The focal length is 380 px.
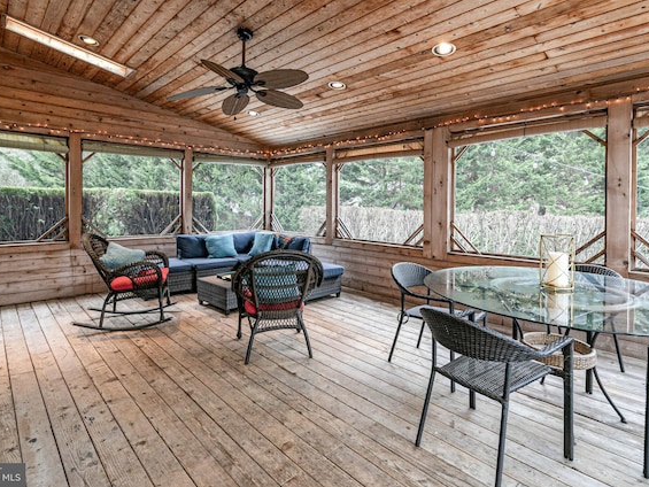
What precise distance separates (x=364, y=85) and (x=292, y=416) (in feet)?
11.9

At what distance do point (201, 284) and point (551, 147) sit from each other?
507 cm

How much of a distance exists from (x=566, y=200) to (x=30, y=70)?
7.09 metres

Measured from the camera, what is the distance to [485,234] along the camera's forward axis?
195 inches

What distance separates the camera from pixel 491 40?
10.6ft

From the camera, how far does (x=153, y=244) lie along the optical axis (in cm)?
624

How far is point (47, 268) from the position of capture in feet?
17.3

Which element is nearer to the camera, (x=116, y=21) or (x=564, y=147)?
(x=116, y=21)

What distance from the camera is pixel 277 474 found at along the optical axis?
1.89m

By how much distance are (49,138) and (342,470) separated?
19.0ft

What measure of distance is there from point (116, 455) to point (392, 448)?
1492 millimetres

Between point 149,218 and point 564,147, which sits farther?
point 149,218

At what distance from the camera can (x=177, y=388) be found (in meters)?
2.78

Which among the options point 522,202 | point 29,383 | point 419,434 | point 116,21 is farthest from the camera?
point 522,202

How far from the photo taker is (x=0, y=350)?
3.44m

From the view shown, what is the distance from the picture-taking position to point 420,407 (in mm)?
2569

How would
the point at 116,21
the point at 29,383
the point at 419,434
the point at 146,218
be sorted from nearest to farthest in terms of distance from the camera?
1. the point at 419,434
2. the point at 29,383
3. the point at 116,21
4. the point at 146,218

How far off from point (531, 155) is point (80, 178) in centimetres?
644

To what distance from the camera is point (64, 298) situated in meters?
5.39

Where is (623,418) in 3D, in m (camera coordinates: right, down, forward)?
(1.85, 1.09, 2.43)

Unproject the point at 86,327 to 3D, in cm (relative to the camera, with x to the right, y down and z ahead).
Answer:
(-261, 93, 411)

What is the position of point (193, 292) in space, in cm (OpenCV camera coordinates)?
(-203, 75, 584)

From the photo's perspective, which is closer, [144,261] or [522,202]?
[144,261]
